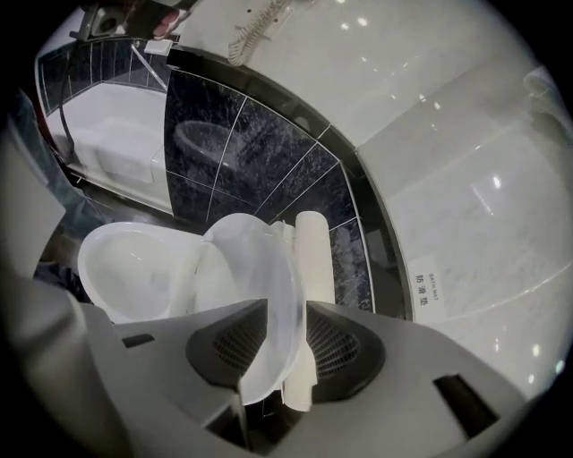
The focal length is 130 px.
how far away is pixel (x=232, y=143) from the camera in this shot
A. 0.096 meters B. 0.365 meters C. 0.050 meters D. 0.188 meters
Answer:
B
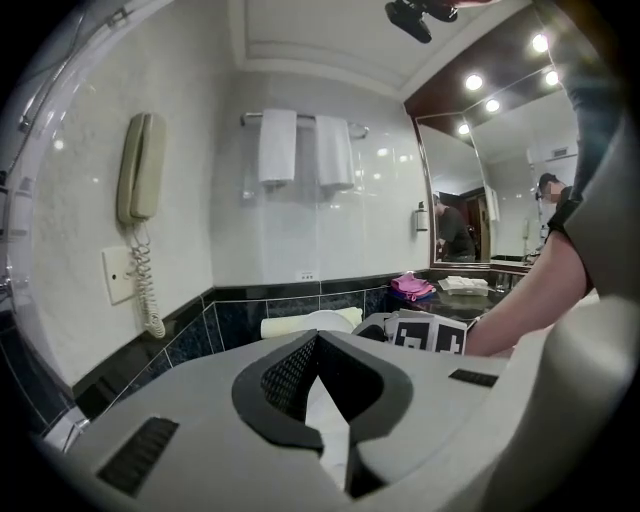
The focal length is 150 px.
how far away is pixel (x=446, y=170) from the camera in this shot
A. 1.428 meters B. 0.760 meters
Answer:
B
